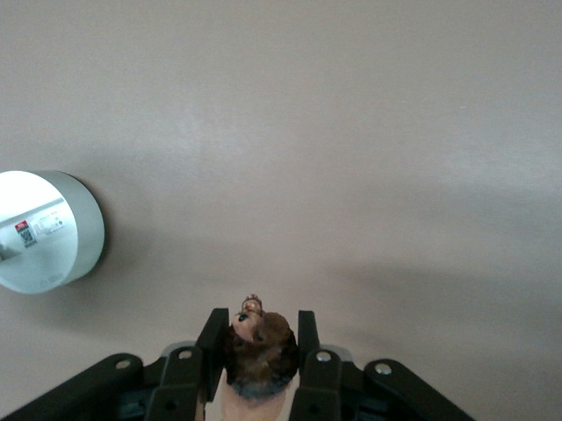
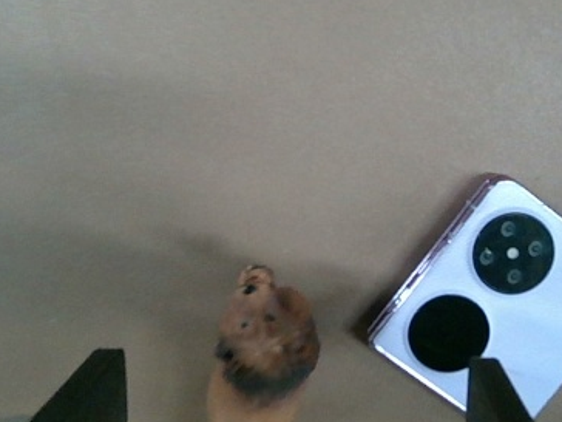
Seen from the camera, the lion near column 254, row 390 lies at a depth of 18.5 cm.
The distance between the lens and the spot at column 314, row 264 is 24.2 cm.
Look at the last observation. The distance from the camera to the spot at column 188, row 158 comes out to 23.8 cm.
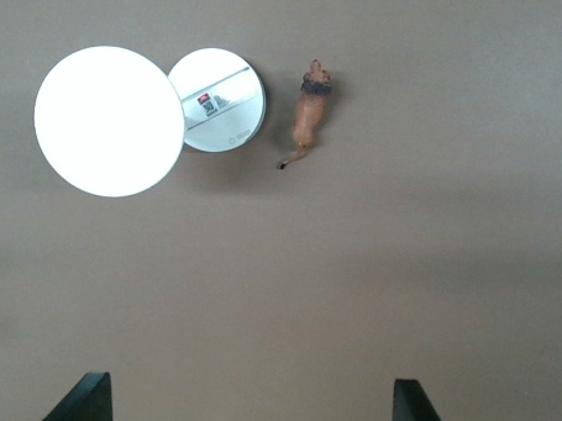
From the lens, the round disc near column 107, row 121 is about 38.1 cm away.
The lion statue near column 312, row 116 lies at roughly 53.7 cm from the camera.
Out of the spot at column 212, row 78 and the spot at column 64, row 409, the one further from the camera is the spot at column 212, row 78.
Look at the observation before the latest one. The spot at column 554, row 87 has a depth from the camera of 22.4 cm.
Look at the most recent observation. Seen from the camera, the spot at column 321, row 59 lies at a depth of 57.7 cm.
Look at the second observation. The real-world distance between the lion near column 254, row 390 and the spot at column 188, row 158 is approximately 9.5 cm.
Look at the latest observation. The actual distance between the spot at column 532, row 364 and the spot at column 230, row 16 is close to 59.2 cm.
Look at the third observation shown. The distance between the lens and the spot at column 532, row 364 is 62.7 cm.
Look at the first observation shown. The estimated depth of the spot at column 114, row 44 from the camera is 31.4 cm.
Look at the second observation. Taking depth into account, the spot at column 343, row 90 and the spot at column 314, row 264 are 7.0 cm apart.
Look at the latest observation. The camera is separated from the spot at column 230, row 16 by 57.5 cm.
